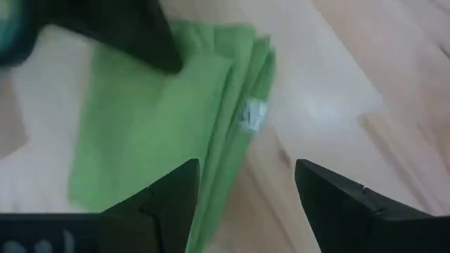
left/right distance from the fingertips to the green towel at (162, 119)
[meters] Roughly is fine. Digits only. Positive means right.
-0.06
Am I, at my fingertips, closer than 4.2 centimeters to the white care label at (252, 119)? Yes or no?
no
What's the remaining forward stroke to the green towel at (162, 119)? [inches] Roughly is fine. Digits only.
3
